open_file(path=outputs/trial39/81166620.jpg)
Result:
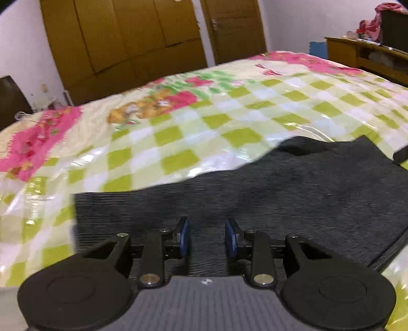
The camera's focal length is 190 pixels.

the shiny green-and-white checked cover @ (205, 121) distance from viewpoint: 16.8 in
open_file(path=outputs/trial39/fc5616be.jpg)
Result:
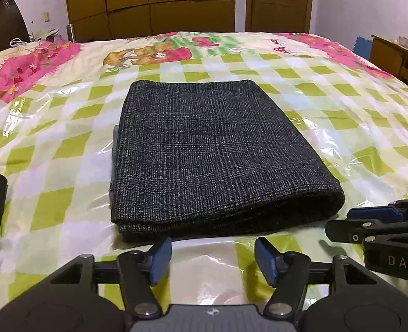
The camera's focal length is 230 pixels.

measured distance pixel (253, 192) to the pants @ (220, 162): 2.1 in
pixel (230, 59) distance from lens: 23.2 in
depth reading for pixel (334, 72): 20.5 in
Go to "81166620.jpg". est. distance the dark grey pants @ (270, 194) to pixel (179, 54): 89.0 in
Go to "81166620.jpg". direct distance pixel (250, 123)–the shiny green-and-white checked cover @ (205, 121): 4.2 in
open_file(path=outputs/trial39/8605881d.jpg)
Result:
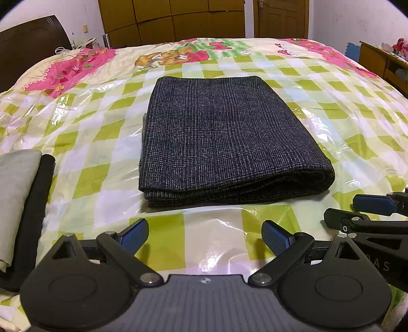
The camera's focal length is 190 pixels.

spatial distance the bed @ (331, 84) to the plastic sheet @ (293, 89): 6.2 in
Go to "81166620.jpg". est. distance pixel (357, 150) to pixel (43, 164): 26.6 in
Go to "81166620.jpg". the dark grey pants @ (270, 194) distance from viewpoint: 6.3 in
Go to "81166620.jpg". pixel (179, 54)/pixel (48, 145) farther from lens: pixel (179, 54)
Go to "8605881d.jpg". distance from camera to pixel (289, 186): 7.8 in
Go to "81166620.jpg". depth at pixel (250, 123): 14.5 in
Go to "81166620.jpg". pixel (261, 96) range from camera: 18.8 in
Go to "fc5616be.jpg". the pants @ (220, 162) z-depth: 9.0 in
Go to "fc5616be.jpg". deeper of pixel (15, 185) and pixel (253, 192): pixel (15, 185)
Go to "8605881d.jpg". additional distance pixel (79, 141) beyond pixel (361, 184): 4.7 in
